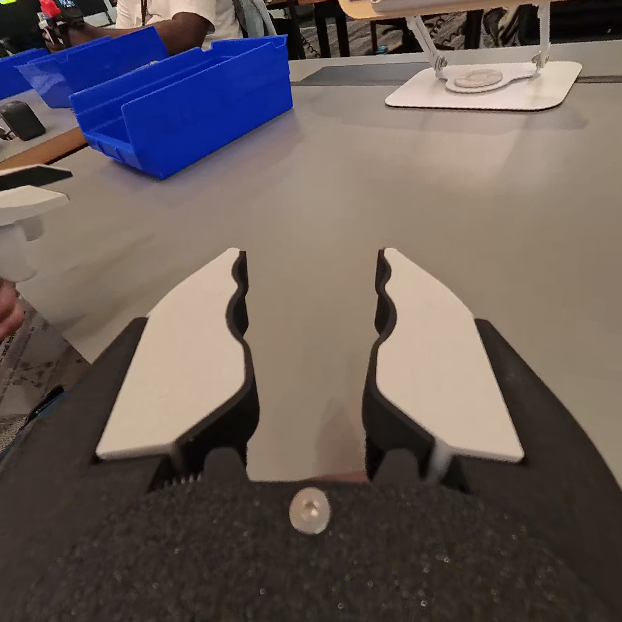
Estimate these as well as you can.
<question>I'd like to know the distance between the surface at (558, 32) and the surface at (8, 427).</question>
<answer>101 in</answer>
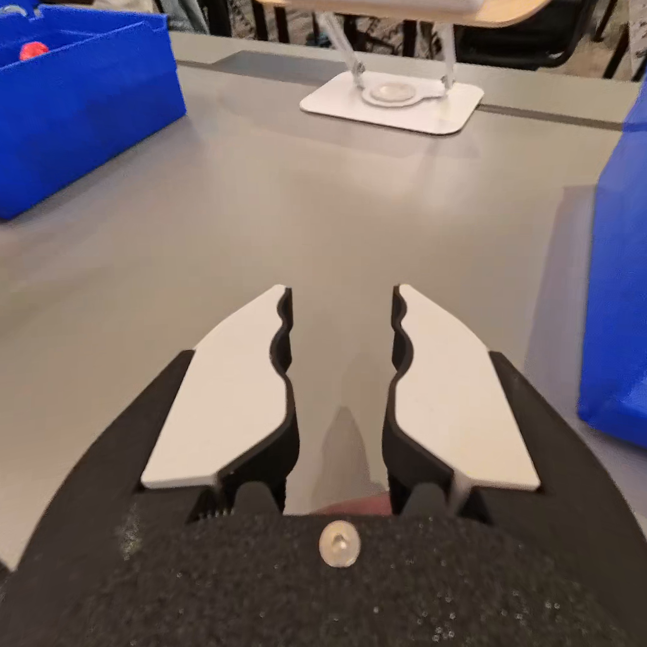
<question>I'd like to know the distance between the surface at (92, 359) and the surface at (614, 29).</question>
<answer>184 in</answer>
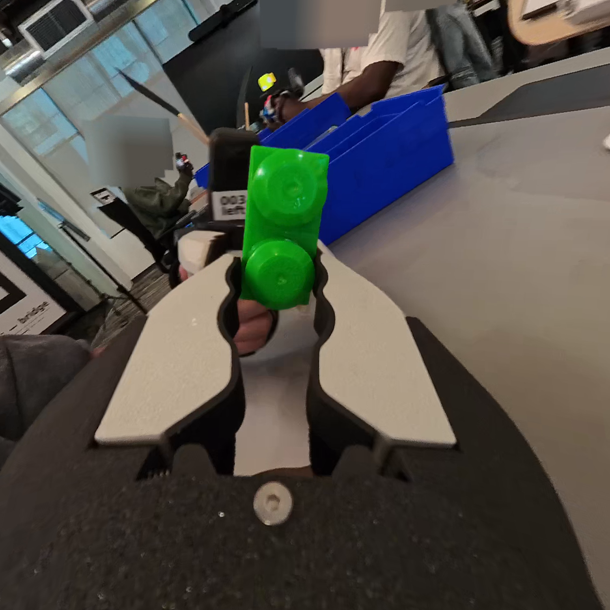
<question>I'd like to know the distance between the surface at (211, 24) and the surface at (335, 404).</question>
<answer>166 in</answer>
